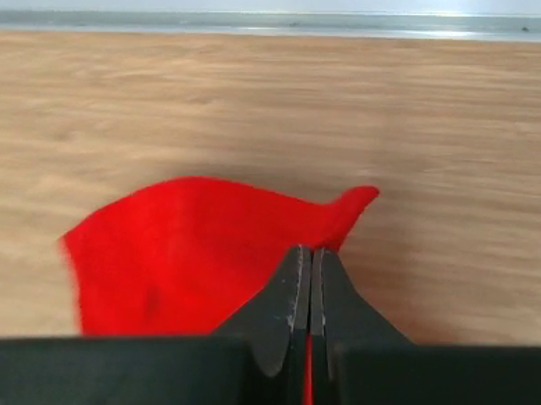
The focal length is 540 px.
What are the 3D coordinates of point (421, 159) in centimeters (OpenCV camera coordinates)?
(5.8, -1.6, 20.3)

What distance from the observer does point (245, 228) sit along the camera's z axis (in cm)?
20.8

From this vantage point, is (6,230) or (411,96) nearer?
(411,96)

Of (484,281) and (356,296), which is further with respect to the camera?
(484,281)

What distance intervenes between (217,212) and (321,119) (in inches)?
2.19

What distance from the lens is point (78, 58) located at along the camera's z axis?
0.262 m

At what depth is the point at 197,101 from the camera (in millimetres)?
239

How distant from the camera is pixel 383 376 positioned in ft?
0.109

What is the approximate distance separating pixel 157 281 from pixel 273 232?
5.1 centimetres

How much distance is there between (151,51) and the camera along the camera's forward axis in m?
0.250

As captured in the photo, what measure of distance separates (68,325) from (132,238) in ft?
0.181

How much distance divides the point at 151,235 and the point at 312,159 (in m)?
0.071

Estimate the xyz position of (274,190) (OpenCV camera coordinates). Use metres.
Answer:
(0.002, -0.005, 0.221)

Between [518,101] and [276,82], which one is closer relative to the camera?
[518,101]

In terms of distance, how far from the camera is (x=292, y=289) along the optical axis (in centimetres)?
11.0

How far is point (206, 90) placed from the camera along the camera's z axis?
0.238m

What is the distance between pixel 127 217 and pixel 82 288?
0.035 metres

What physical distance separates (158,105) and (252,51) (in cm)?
4.9

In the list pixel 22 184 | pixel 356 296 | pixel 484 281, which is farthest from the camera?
pixel 22 184

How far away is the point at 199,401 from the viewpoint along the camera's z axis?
34 millimetres

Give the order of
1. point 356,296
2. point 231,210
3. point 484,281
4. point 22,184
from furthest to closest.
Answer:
point 22,184
point 231,210
point 484,281
point 356,296

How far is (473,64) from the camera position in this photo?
20.0cm

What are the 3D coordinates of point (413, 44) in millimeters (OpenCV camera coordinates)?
(56, -62, 209)
